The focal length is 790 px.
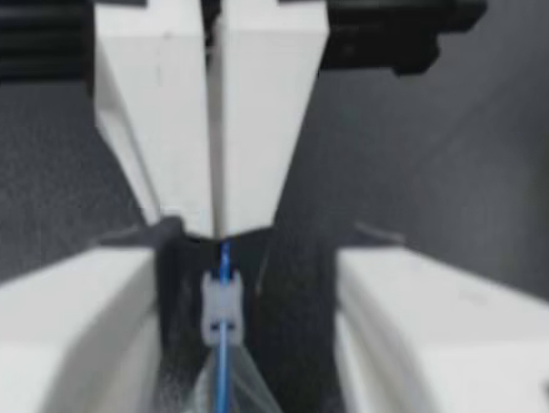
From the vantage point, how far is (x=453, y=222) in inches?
13.92

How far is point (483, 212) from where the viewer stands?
14.08 inches

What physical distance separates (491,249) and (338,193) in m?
0.070

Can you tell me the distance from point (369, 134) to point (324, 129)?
21mm

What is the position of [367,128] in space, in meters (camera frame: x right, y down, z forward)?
(0.044, -0.037, 0.377)

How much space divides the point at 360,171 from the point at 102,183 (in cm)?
11.7

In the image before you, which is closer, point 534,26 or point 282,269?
point 282,269

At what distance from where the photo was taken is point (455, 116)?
15.16 inches

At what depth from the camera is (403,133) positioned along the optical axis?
0.377 m

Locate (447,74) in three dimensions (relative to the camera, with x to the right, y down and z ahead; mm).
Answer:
(86, -66, 399)

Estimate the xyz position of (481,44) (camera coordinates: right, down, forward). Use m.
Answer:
(0.106, -0.083, 0.411)

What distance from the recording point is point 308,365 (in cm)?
31.5

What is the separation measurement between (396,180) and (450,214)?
2.8cm

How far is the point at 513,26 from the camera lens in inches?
16.51

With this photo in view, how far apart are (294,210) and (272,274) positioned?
33 mm

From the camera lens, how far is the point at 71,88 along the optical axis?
0.377 m

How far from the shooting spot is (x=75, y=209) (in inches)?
13.46

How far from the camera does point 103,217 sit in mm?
341

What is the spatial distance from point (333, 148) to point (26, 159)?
14.1 cm
